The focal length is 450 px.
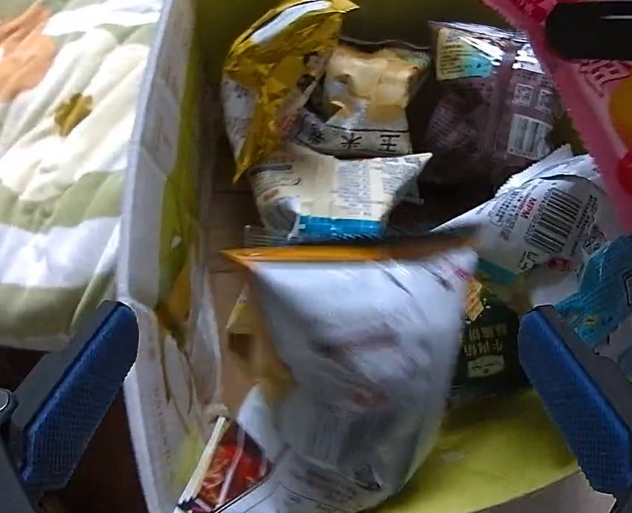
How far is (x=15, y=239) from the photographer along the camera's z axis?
432mm

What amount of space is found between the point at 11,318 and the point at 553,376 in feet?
1.681

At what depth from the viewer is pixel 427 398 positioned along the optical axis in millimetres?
128

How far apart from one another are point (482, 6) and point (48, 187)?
19.21 inches

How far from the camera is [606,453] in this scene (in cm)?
6.7

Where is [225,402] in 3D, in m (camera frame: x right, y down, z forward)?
(-0.049, 0.082, 0.239)

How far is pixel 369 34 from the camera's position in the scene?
0.287m

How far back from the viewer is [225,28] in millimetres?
253

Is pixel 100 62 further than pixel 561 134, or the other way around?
pixel 100 62

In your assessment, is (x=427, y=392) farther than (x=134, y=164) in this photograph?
No

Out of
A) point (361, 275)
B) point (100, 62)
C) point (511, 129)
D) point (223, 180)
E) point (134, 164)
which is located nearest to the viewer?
point (361, 275)

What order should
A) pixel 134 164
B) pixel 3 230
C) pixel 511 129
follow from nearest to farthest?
pixel 134 164, pixel 511 129, pixel 3 230

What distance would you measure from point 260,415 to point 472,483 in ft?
0.289

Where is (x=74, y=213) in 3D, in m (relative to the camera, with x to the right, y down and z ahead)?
(-0.268, -0.038, 0.450)

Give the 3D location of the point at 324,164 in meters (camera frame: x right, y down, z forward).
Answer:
(0.004, -0.048, 0.232)

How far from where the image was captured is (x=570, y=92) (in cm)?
12.3

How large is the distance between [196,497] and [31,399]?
80 millimetres

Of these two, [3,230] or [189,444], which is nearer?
[189,444]

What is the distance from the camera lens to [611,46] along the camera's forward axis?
0.350ft

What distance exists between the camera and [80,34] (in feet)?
1.801

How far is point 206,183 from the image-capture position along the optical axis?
0.880 feet

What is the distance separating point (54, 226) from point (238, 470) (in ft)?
1.375

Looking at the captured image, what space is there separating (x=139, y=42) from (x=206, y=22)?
15.90 inches
